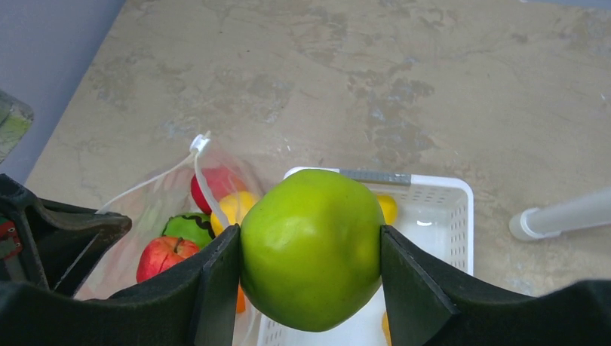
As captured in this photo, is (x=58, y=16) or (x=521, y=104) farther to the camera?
(x=58, y=16)

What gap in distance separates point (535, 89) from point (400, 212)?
0.26 m

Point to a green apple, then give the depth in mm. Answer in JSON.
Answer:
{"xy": [311, 237], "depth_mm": 118}

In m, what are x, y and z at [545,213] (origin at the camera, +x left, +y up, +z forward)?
(-0.243, -0.041, 0.319)

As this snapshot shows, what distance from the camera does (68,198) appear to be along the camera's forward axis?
1.768ft

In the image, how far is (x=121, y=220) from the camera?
9.78 inches

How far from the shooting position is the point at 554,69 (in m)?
0.45

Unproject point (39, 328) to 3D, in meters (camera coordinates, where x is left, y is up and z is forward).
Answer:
(0.034, -0.020, 0.042)

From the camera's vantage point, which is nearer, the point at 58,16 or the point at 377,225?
the point at 377,225

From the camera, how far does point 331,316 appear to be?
12.4cm

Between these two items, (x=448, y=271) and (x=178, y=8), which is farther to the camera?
(x=178, y=8)

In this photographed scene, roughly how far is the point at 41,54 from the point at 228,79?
1.060 ft

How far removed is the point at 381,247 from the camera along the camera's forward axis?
138 millimetres

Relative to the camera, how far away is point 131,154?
0.54 meters

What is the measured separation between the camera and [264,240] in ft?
0.40

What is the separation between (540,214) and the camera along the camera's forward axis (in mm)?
328

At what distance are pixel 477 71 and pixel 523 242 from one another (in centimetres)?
24.6

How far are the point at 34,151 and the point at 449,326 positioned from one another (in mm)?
730
